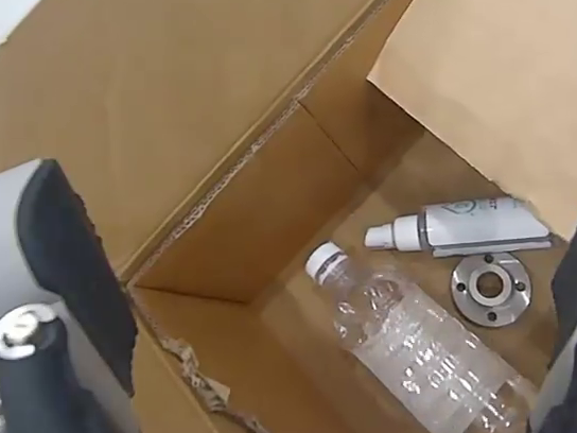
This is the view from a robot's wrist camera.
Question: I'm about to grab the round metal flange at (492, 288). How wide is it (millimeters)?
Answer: 53

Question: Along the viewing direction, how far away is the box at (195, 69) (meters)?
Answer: 0.264

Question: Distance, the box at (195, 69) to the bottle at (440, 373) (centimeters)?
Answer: 24.8

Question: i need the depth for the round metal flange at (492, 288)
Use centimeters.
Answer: 35.8

